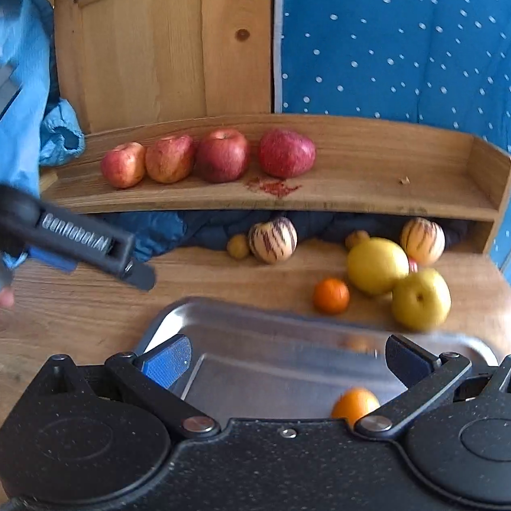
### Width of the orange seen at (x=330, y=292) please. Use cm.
3.3 cm

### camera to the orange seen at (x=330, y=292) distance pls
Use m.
0.268 m

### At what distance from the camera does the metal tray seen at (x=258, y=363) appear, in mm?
233 mm

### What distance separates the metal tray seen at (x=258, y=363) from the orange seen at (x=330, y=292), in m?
0.089 m

